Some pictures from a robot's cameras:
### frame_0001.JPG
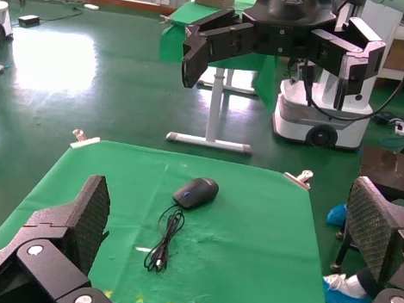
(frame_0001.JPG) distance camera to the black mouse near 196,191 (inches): 30.0
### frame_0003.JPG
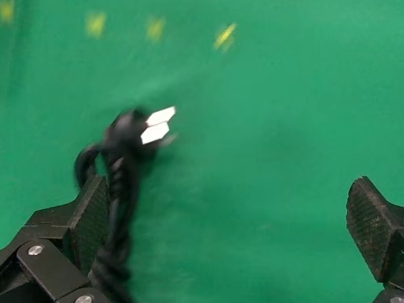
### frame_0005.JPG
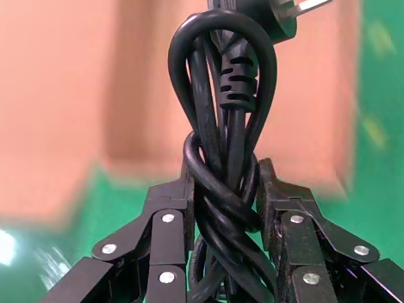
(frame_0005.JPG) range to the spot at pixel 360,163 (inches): 10.1
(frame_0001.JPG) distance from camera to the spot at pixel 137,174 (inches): 32.9
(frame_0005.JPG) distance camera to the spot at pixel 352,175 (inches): 10.2
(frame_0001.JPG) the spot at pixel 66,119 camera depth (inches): 90.9
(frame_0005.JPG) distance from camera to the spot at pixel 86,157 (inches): 11.1
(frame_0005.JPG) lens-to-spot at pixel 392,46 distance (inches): 10.2
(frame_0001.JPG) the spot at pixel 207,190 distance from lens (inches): 30.3
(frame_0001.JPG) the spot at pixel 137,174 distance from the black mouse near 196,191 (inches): 6.0
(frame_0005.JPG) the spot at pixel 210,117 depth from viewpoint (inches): 5.4
